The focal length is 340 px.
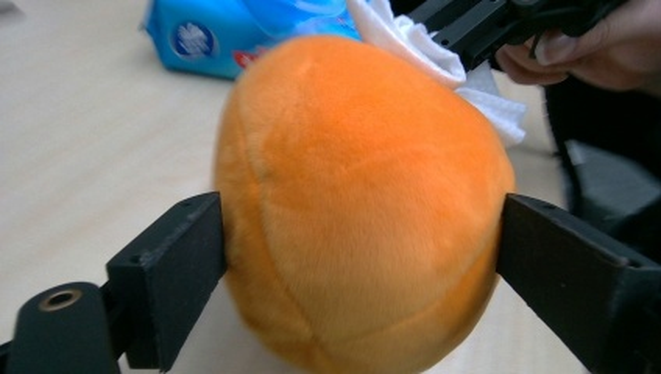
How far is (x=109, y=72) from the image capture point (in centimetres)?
27.0

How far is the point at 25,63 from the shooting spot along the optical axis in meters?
0.261

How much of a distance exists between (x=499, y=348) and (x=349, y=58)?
159 millimetres

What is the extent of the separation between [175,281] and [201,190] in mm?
145

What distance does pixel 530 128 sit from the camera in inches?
12.51

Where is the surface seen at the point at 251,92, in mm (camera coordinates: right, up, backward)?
(-21, 25, -90)

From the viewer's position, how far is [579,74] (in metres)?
0.198

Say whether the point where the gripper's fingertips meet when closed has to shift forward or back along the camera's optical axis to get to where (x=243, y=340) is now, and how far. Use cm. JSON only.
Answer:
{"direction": "forward", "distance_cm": 3.7}

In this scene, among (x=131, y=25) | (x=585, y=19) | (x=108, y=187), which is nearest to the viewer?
(x=585, y=19)

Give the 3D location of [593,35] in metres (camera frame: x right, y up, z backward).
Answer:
(0.117, 0.068, -0.149)

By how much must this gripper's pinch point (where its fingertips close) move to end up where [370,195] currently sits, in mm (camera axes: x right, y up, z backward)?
(-1, 6, 36)

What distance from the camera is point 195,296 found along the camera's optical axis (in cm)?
7.6

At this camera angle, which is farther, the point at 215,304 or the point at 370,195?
the point at 215,304

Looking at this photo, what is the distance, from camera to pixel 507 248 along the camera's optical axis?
9.2 cm

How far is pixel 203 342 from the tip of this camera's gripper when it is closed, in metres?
0.094

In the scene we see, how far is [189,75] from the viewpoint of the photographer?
28.4cm

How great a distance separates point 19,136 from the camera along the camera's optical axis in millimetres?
209

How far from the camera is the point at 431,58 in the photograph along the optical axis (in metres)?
0.123

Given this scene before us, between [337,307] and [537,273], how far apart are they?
1.93 inches

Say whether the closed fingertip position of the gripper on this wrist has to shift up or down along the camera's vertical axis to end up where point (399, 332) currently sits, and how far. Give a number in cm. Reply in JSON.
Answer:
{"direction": "down", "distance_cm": 2.6}

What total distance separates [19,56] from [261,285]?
0.317m

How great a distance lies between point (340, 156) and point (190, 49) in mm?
238

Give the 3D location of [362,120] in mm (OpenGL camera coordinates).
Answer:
(8, 16, -81)

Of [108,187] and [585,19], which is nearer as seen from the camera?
[585,19]

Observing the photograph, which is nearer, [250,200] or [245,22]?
[250,200]

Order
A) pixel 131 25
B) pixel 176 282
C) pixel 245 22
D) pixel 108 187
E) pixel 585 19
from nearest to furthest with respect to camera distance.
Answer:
1. pixel 176 282
2. pixel 585 19
3. pixel 108 187
4. pixel 245 22
5. pixel 131 25
